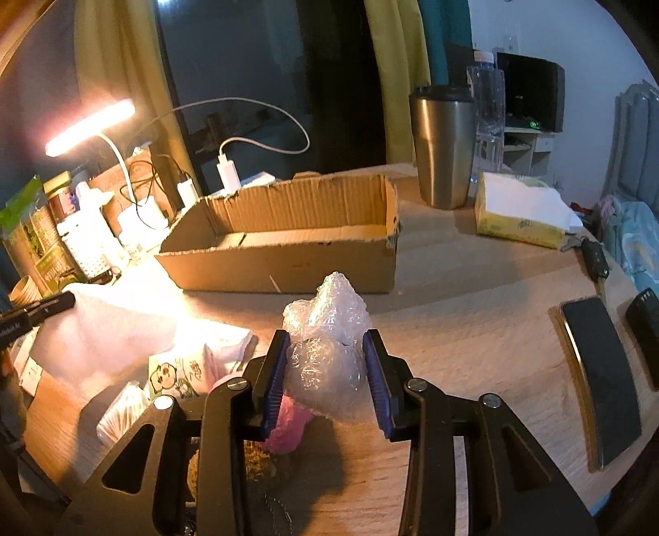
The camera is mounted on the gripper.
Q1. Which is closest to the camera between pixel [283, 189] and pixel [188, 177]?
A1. pixel [283, 189]

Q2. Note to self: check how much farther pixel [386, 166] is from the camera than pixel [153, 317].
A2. 0.206 metres

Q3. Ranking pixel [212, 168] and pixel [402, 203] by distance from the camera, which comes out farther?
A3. pixel [212, 168]

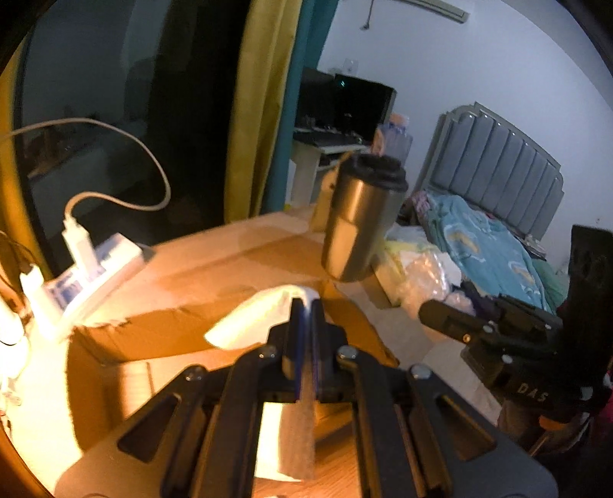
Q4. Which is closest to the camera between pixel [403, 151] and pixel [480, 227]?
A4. pixel [403, 151]

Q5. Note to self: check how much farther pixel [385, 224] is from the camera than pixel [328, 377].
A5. 0.203 metres

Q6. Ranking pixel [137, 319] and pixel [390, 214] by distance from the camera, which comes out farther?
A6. pixel [390, 214]

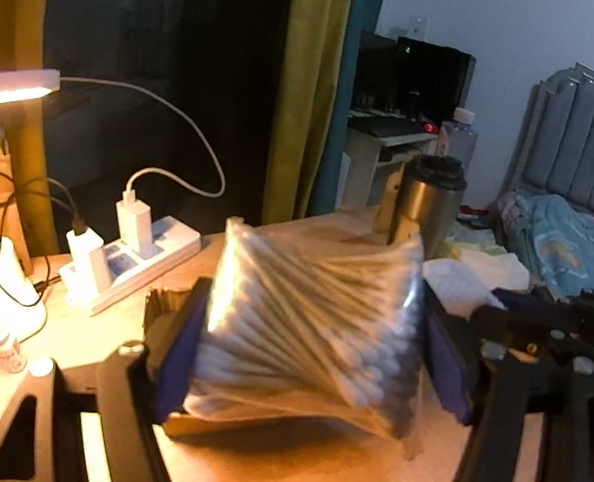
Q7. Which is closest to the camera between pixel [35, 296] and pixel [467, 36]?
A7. pixel [35, 296]

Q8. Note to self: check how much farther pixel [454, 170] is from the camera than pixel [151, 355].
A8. 0.302 metres

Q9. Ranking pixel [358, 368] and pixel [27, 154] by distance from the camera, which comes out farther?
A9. pixel [27, 154]

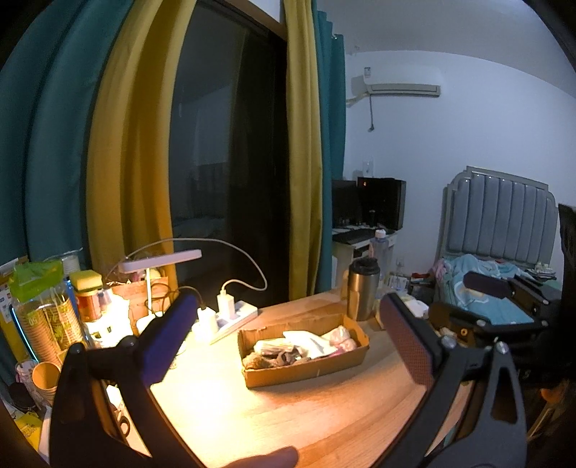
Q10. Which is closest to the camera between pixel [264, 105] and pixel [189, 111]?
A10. pixel [189, 111]

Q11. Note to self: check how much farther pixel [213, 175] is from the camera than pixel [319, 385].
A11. 0.687 metres

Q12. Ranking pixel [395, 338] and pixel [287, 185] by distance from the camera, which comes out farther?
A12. pixel [287, 185]

